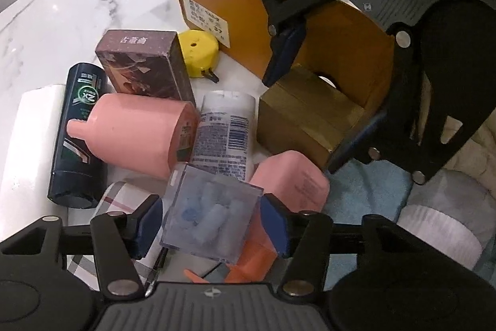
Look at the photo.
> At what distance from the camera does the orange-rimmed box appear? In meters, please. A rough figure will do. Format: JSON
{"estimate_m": 0.16}
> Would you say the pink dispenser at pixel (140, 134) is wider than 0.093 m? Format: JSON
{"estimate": false}
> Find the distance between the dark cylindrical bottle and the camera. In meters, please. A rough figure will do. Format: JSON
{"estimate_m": 0.20}
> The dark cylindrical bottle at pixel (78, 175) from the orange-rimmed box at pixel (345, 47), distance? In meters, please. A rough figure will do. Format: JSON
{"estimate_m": 0.20}
